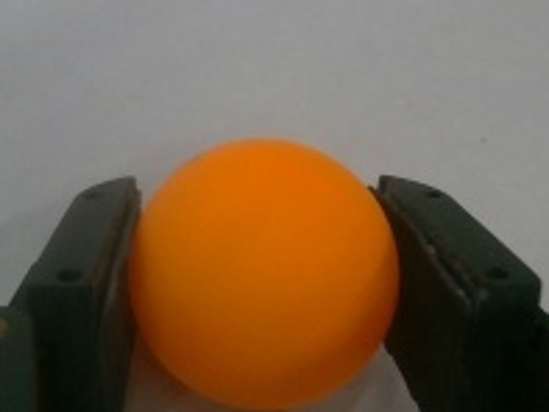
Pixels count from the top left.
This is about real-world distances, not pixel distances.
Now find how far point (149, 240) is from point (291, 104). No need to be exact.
3 inches
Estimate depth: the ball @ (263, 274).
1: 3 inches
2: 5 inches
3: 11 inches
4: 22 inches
1
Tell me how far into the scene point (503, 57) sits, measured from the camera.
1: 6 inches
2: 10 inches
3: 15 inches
1
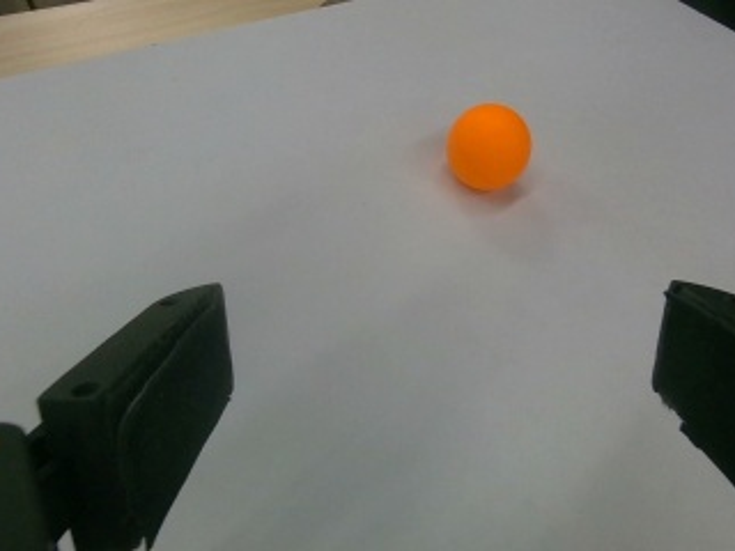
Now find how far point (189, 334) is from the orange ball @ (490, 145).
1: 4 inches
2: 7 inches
2
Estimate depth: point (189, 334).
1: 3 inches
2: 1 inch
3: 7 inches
1
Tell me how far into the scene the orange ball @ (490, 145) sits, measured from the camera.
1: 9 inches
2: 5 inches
1
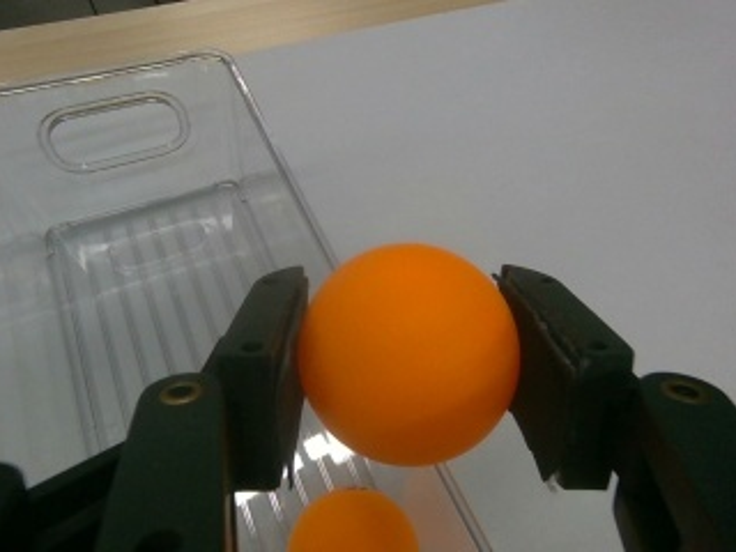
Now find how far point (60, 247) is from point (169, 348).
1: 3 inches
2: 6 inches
1
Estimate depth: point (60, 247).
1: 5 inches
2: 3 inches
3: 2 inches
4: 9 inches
4
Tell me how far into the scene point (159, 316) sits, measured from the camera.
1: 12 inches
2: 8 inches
2
